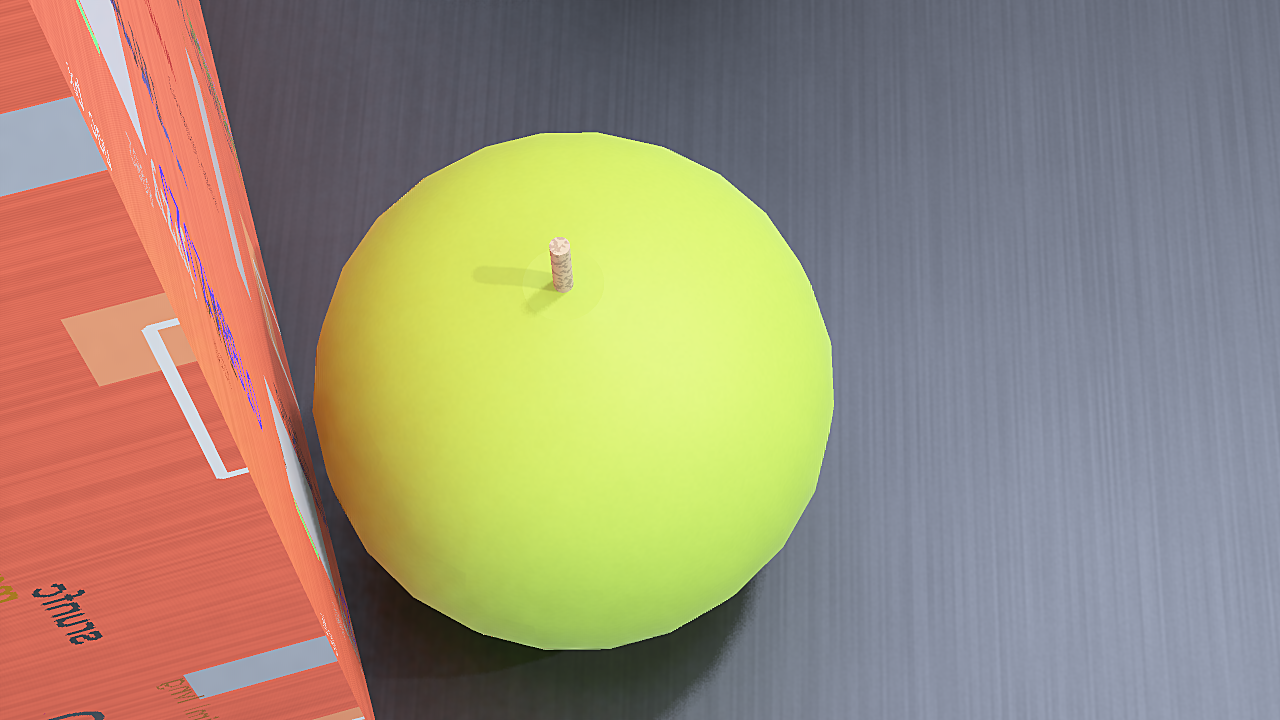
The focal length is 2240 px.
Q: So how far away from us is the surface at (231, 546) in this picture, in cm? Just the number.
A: 23.3
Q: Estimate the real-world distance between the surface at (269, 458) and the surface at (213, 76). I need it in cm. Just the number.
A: 12.1
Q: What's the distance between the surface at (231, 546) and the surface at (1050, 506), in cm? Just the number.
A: 14.6
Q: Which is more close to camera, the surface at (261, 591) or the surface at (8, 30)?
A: surface at (8, 30)
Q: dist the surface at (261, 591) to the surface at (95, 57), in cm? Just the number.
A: 8.6
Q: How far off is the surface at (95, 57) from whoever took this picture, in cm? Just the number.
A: 17.7
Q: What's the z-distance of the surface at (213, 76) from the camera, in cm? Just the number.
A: 35.4
